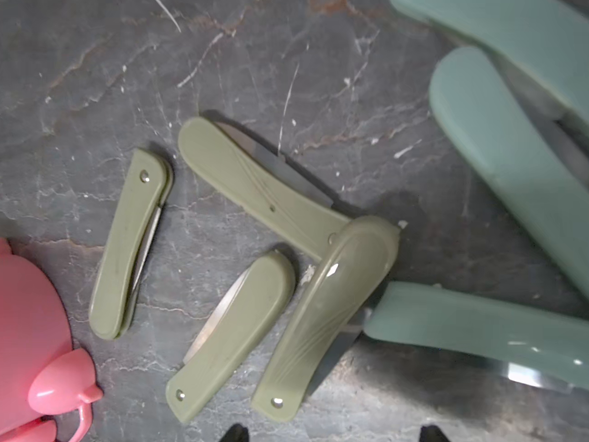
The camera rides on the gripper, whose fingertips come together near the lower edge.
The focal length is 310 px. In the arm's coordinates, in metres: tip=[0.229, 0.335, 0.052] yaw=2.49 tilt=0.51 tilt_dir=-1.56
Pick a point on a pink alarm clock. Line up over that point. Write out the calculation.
Pink alarm clock: at (2, 371)
Going straight down, the gripper lands at: (368, 382)
Gap right in the picture ≈ -0.190 m
Gap up in the picture ≈ -0.010 m (as if seen from straight overhead; perspective puts the point's pixel above the landing spot)
Picture right, in the arm's axes = (cos(yaw), sin(yaw)) = (cos(2.49), sin(2.49)) = (-0.795, 0.606)
Picture up, in the arm's axes = (-sin(yaw), cos(yaw)) = (-0.606, -0.795)
Move = gap right · picture right + gap up · picture up = -0.190 · (-0.795, 0.606) + (-0.010) · (-0.606, -0.795) = (0.157, -0.107) m
Goal = tip + move = (0.229, 0.335) + (0.157, -0.107) = (0.386, 0.228) m
Distance to move = √(0.157² + (-0.107)²) = 0.190 m
Already lined up (within 0.02 m)? 0.190 ≥ 0.02, so no
